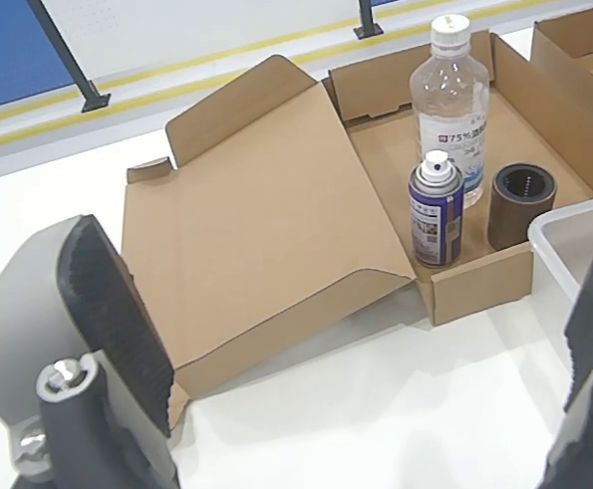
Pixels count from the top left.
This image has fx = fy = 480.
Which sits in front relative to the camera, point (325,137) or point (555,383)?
Point (555,383).
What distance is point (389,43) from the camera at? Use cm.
Roughly 232.5 cm.
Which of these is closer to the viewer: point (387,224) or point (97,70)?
Point (387,224).
